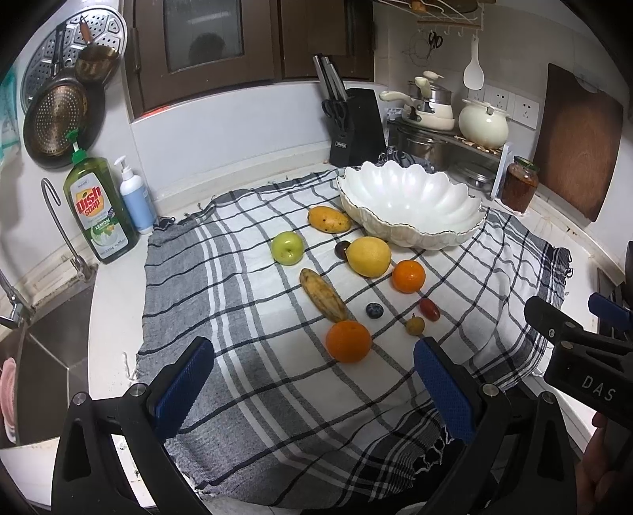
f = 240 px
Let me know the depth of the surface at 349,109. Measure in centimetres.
The camera is 50.4 cm from the surface at 349,109.
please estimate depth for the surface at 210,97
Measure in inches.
It's 16.5 in away.
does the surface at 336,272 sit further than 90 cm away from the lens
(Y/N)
N.
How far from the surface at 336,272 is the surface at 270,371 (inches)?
I'd say 6.6 in.
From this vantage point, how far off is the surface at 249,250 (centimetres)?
Its depth is about 39.4 cm.
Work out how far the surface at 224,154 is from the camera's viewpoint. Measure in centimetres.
Its depth is about 53.4 cm.
